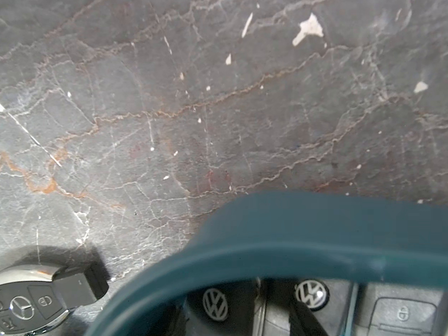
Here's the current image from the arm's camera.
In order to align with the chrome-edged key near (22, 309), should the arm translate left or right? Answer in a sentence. It's left for the chrome-edged key near (22, 309).
